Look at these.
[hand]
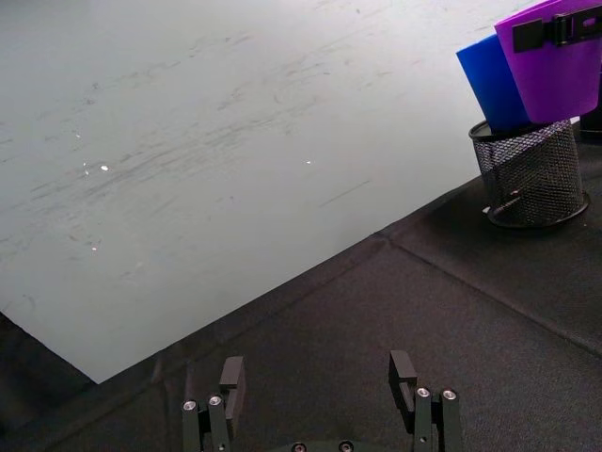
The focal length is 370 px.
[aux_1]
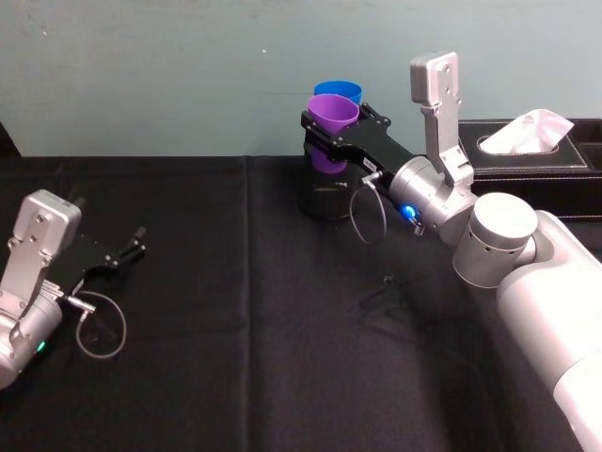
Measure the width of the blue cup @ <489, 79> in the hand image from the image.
3.6 centimeters
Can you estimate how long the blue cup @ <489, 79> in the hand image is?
8.2 centimeters
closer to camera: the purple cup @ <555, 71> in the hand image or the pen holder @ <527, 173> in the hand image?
the purple cup
